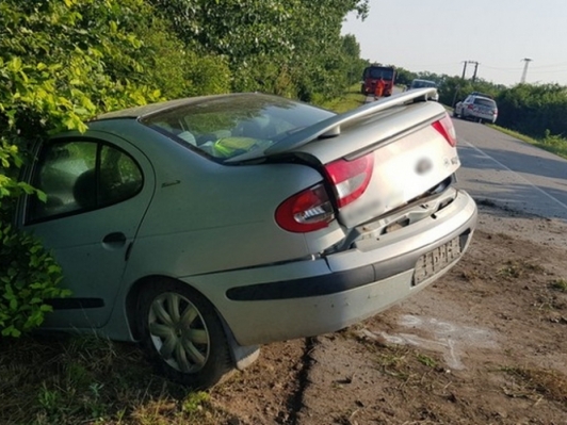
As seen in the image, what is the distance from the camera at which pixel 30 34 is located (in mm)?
4175

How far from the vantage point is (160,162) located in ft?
10.6

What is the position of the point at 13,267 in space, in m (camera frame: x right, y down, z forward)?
(-1.59, 0.33, 3.59)

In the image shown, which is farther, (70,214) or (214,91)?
(214,91)

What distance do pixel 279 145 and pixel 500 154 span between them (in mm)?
15611

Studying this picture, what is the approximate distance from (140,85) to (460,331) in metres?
3.68

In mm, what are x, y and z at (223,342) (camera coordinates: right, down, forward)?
(-307, 662, 3128)

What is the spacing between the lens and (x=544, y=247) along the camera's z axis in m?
6.83

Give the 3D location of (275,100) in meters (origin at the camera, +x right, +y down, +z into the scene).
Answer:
(-0.06, -0.79, 4.35)

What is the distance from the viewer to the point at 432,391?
133 inches

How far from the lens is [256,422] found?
9.98 ft

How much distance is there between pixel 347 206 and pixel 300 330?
2.10 feet

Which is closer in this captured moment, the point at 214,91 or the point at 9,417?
the point at 9,417

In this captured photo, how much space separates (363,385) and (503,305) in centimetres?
189

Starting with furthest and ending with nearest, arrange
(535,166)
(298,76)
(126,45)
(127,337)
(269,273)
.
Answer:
(298,76), (535,166), (126,45), (127,337), (269,273)

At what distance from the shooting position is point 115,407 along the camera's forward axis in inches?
122

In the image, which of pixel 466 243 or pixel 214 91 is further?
pixel 214 91

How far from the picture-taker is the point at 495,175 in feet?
41.6

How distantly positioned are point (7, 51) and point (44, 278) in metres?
1.59

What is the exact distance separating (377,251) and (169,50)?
5.85 metres

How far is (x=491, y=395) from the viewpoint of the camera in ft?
11.0

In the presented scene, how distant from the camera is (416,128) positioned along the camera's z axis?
3.44 m

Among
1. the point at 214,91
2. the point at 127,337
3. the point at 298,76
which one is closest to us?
the point at 127,337
